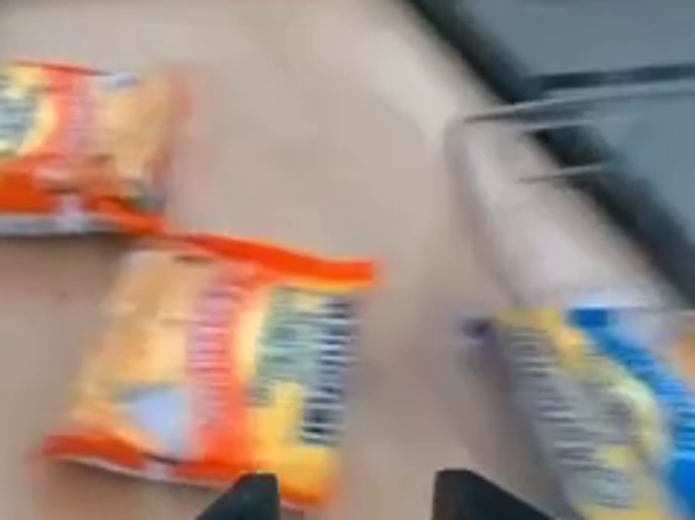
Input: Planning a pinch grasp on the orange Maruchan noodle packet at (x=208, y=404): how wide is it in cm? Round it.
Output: 10 centimetres
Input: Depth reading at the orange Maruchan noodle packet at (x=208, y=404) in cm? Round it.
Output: 35 centimetres
